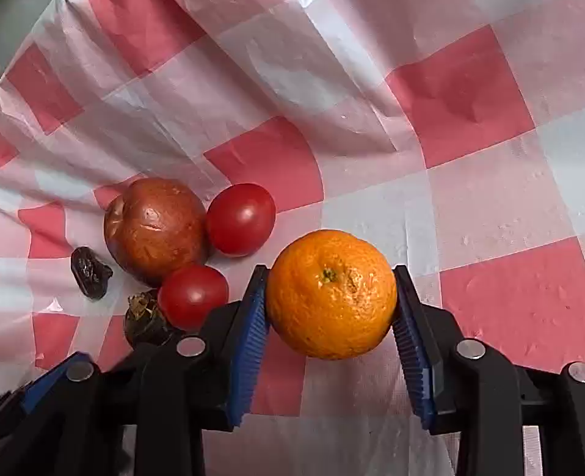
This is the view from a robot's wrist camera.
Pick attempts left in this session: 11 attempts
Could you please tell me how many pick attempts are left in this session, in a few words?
11 attempts
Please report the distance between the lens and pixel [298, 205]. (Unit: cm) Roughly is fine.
~21 cm
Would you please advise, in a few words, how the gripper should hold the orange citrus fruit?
Gently, without squeezing too hard.
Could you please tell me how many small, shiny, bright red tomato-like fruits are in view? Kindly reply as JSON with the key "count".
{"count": 2}
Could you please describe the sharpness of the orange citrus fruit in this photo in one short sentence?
The orange fruit is reasonably clear, though the image is slightly soft.
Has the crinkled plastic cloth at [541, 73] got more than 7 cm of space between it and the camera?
yep
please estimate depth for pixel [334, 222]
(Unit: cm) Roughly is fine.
~19 cm
